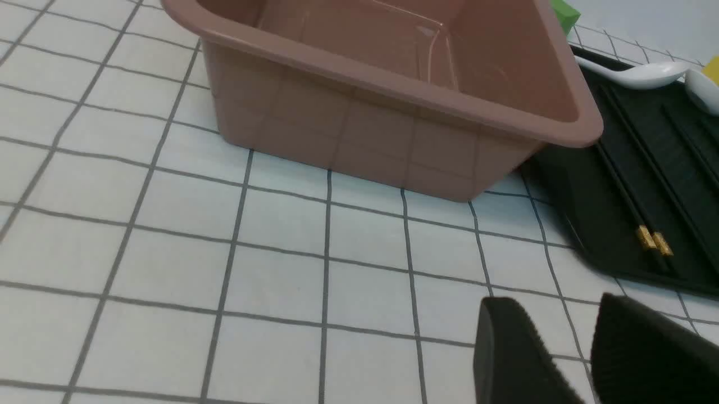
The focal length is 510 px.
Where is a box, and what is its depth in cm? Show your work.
Location: (394, 145)
Edges: (213, 101), (594, 101)
Apparent size = 594 − 213 = 381 px
Physical size ≈ 20.7 cm
Distance = focal length × physical size ÷ apparent size = 510 × 20.7 ÷ 381 = 27.7 cm
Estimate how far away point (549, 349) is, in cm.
27.0
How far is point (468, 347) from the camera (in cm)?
25.4
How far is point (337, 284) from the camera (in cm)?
25.6
